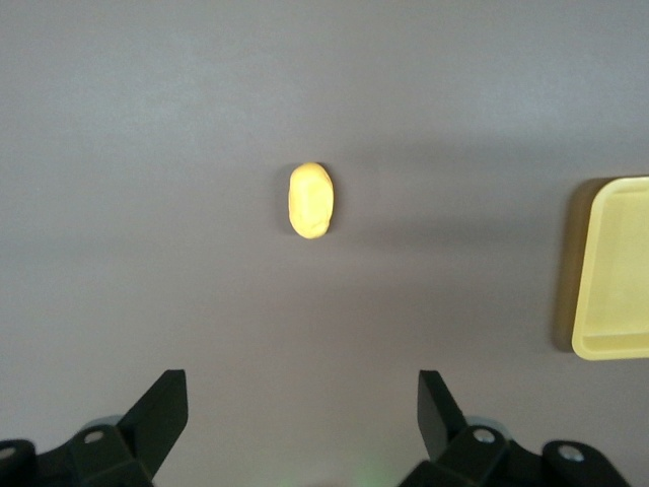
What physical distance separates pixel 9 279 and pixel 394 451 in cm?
63.2

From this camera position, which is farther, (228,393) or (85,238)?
(228,393)

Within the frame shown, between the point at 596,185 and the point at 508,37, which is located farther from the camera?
the point at 596,185

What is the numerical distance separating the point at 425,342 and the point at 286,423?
25.4 cm

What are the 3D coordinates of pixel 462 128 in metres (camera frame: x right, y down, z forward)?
(0.168, -0.149, 0.487)

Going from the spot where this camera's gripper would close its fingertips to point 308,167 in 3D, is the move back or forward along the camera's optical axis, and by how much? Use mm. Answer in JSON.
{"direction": "forward", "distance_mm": 292}

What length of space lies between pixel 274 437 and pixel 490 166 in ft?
1.698

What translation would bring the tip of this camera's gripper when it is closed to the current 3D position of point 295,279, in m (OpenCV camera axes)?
(-0.034, -0.018, 0.382)

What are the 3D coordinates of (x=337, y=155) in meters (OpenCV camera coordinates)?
(0.012, -0.117, 0.498)

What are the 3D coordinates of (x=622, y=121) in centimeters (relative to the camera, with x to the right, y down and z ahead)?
(36.6, -15.7, 48.4)

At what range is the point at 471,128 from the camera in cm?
48.7

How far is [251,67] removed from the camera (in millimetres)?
467

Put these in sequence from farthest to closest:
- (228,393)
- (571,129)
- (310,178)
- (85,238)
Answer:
(228,393) → (85,238) → (571,129) → (310,178)

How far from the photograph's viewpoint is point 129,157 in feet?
1.636

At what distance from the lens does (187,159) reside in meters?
0.499

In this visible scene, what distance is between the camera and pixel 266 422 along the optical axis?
61.7 centimetres

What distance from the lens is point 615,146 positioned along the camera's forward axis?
0.493 meters

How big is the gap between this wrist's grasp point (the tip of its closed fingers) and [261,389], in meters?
0.471

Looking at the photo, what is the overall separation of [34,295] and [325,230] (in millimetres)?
431

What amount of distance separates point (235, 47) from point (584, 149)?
1.476 feet

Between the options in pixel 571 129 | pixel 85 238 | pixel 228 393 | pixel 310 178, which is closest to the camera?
pixel 310 178

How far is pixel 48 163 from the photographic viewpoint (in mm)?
502

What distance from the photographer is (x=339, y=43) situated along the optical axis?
1.508 feet

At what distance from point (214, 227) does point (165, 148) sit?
0.116m

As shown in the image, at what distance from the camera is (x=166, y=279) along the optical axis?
547 millimetres

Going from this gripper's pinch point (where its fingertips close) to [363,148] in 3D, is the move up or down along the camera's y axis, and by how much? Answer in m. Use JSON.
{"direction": "up", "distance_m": 0.187}

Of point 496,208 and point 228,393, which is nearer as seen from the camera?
point 496,208
